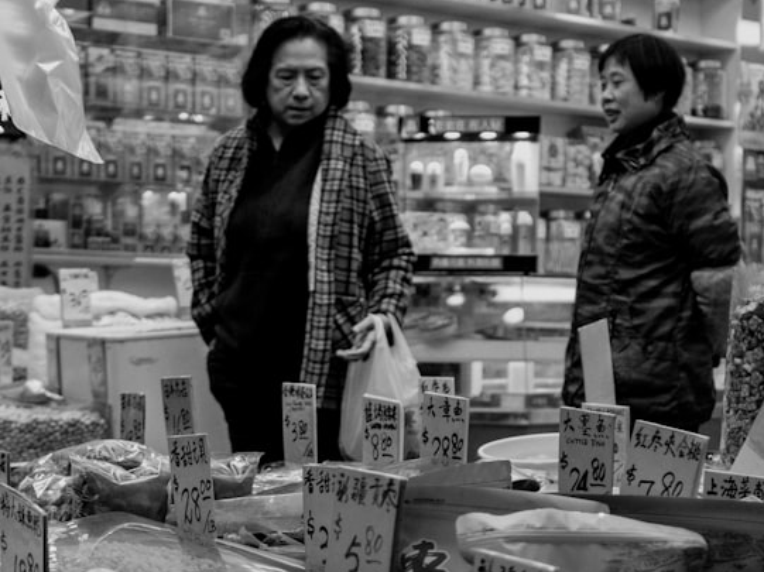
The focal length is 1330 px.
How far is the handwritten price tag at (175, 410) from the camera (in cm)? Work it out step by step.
Endpoints: (175, 377), (180, 435)
Real size ≈ 9.3 cm
Size in pixels = sqrt((180 - 175)^2 + (435 - 377)^2) = 58 px
Distance from the camera = focal length * real size / size in pixels = 1330 * 9.3 / 58 = 213.3 cm
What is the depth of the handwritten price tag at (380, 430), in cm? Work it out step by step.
Endpoints: (382, 397), (381, 464)
Real size ≈ 9.4 cm
Size in pixels = sqrt((382 - 381)^2 + (464 - 397)^2) = 67 px
Distance from the camera = focal length * real size / size in pixels = 1330 * 9.4 / 67 = 186.6 cm
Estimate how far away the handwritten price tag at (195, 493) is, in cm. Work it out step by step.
Endpoints: (191, 434), (194, 537)
Real size ≈ 13.5 cm
Size in pixels = sqrt((194 - 191)^2 + (537 - 434)^2) = 103 px
Distance from the camera = focal length * real size / size in pixels = 1330 * 13.5 / 103 = 174.3 cm
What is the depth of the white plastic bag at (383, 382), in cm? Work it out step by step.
Endpoints: (385, 318), (347, 459)
Real size ≈ 33.4 cm
Size in pixels = sqrt((385 - 347)^2 + (459 - 318)^2) = 146 px
Distance from the camera = focal length * real size / size in pixels = 1330 * 33.4 / 146 = 304.3 cm
